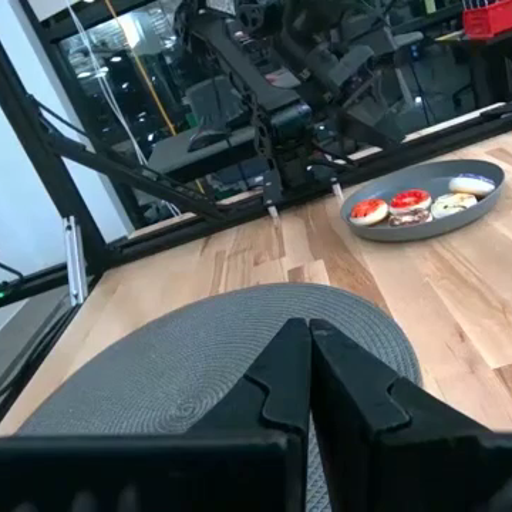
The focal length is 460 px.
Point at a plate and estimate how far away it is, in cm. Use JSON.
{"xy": [428, 177], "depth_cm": 63.0}
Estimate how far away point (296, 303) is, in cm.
46.3
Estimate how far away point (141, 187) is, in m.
0.755
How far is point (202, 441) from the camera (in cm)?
3.5
